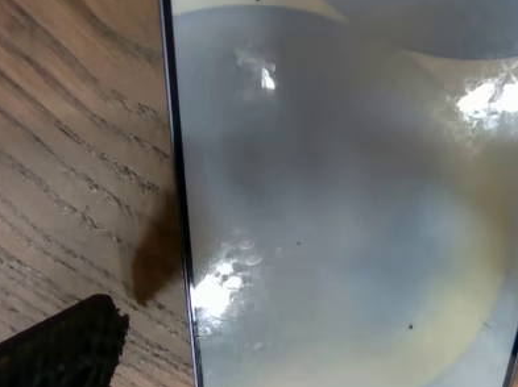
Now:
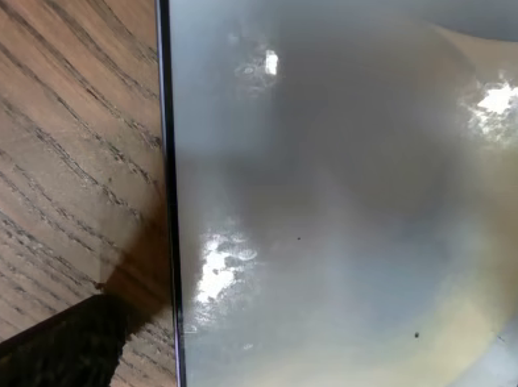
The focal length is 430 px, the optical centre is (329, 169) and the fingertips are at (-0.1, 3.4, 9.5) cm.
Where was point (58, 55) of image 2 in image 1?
[34, 101]
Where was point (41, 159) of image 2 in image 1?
[25, 192]
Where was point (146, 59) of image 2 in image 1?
[111, 100]
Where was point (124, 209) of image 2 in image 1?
[102, 233]
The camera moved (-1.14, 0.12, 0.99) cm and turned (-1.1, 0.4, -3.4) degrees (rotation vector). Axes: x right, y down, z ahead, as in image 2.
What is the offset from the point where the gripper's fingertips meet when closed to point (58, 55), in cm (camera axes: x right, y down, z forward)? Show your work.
In image 1: (34, 101)
Lens distortion: small
Corrected for the turn = (34, 101) rotated by (1.1, -0.4, 3.4) degrees = (33, 75)
Shift in x = 33 - 58 = -25 px
Pixels from centre = 33 - 329 = -296 px
Depth = (focal length * move right - pixels from centre * move ahead) / shift = (430 * (-1.14) - (-296) * 0.99) / (-25) = (-490.2 - (-293.04)) / (-25) = -197.16 / (-25) = 7.9 cm
Right of the camera = (x - centre x) * depth / focal length = (58 - 329) * 7.9 / 430 = -5.0 cm
Down from the camera = (y - centre y) * depth / focal length = (55 - 169) * 7.9 / 430 = -2.1 cm
Offset = (right, down, depth) - fingertips = (-5.0, -2.1, 7.9) - (-0.1, 3.4, 9.5) = (-4.9, -5.5, -1.6) cm
Would the fingertips close on that exact spot? no
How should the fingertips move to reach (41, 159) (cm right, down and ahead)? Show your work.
In image 1: (25, 192)
Lens distortion: small
Corrected for the turn = (25, 192) rotated by (1.1, -0.4, 3.4) degrees = (20, 166)
Shift in x = 20 - 41 = -21 px
Pixels from centre = 20 - 329 = -309 px
Depth = (focal length * move right - pixels from centre * move ahead) / shift = (430 * (-1.14) - (-309) * 0.99) / (-21) = (-490.2 - (-305.91)) / (-21) = -184.29 / (-21) = 8.8 cm
Right of the camera = (x - centre x) * depth / focal length = (41 - 329) * 8.8 / 430 = -5.9 cm
Down from the camera = (y - centre y) * depth / focal length = (159 - 169) * 8.8 / 430 = -0.2 cm
Offset = (right, down, depth) - fingertips = (-5.9, -0.2, 8.8) - (-0.1, 3.4, 9.5) = (-5.8, -3.6, -0.7) cm
Would the fingertips close on that exact spot? no
